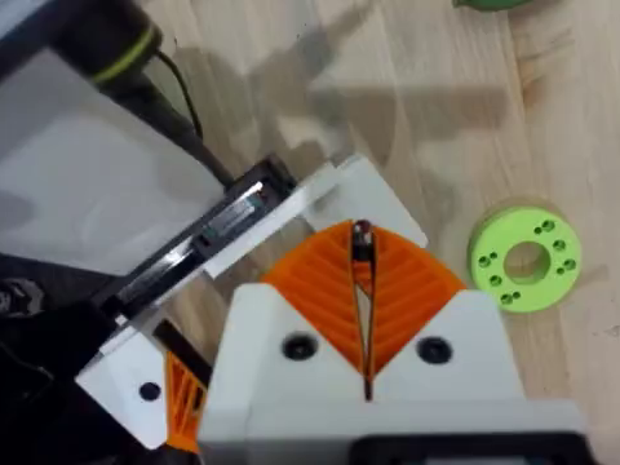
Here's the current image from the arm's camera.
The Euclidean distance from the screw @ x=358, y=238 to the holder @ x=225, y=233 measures 7.2 cm.
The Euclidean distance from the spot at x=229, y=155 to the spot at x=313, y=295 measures 29.3 cm.
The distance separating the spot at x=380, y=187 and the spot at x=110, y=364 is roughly 15.6 cm.
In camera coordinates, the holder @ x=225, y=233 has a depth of 21.0 cm.
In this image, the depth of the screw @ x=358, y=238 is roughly 16.3 cm.
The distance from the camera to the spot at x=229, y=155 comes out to 40.9 cm.
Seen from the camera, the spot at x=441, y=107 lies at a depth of 38.2 cm.
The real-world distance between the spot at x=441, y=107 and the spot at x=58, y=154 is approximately 30.8 cm.
